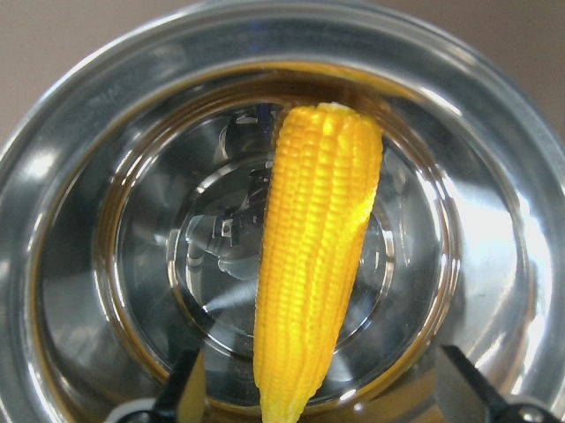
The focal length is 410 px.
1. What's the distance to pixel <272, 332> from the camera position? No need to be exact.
The depth is 8 inches.
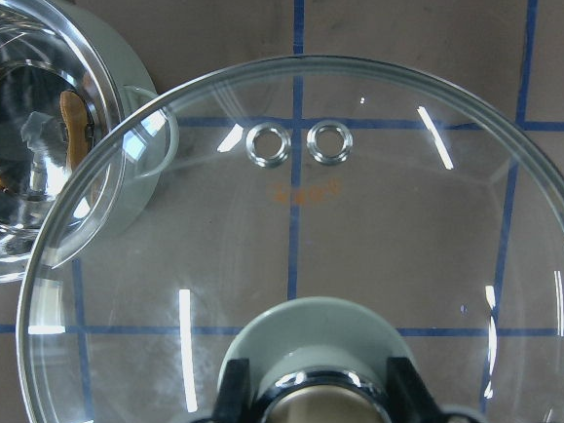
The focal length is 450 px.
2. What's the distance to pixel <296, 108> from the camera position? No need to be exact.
The depth is 17 inches.
